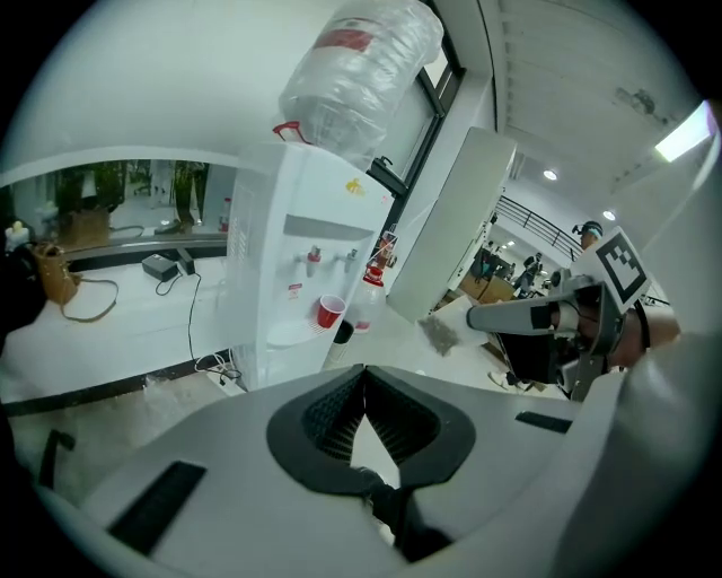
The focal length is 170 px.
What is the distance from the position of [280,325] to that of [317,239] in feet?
0.755

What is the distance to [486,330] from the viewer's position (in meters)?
0.146

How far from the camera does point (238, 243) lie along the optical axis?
1.078 ft

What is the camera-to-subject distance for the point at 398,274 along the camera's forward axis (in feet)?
5.252

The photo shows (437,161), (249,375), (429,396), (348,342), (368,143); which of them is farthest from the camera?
(437,161)

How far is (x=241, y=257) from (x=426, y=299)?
4.813 feet

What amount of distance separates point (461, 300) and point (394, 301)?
1.523 m

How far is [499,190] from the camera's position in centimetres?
108.2

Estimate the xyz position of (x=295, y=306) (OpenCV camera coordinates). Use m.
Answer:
(-0.164, 0.049, 0.407)

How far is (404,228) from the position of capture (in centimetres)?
140.8

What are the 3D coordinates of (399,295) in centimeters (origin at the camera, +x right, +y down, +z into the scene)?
(37.6, 8.1, 163.1)

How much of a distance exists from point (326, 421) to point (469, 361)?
180.0 cm

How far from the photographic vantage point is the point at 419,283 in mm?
1509

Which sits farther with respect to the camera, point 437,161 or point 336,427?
point 437,161

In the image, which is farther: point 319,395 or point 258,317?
point 258,317

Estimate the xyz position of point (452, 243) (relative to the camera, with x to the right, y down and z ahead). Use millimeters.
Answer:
(758, -361, 1289)

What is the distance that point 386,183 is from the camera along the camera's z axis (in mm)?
1207

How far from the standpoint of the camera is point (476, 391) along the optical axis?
0.204 feet

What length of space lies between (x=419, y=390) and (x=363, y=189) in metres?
0.335

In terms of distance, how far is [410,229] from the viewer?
1418mm

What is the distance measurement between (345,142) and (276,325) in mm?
438

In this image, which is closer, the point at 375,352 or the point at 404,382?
the point at 404,382

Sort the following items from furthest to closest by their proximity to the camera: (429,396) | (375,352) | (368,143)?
(375,352)
(368,143)
(429,396)
